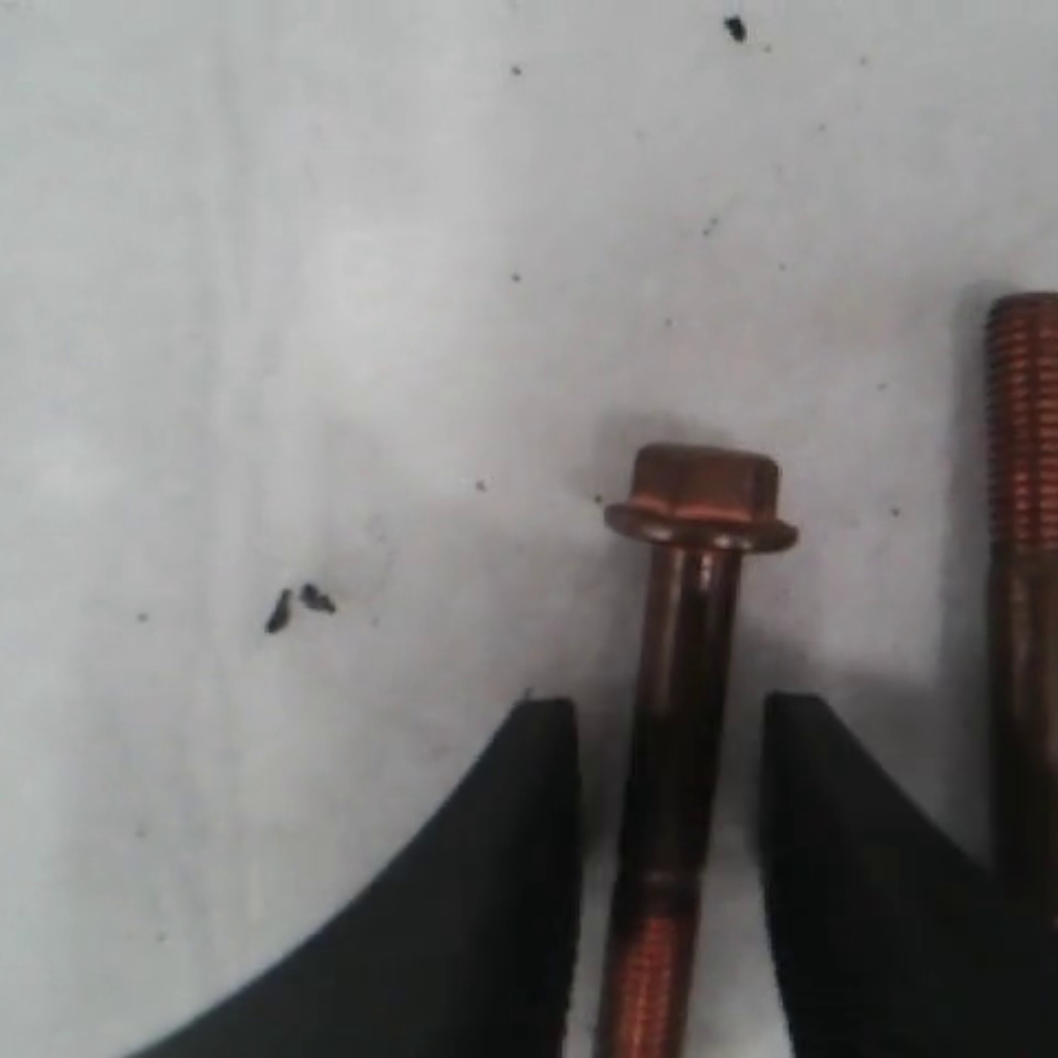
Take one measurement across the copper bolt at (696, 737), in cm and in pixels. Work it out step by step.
True span ~ 5.6 cm
Opposite edges: (693, 963), (702, 448)
Apparent span = sqrt((702 - 693)**2 + (963 - 448)**2) = 515 px
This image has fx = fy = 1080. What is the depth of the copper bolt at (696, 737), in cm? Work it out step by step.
Depth = focal length * true span / apparent span = 1080 * 5.6 / 515 = 11.7 cm
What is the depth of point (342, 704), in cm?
12.6
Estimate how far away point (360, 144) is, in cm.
12.3
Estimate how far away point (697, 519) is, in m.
0.11
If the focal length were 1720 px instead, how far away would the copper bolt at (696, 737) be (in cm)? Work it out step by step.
Depth = focal length * true span / apparent span = 1720 * 5.6 / 515 = 18.7 cm
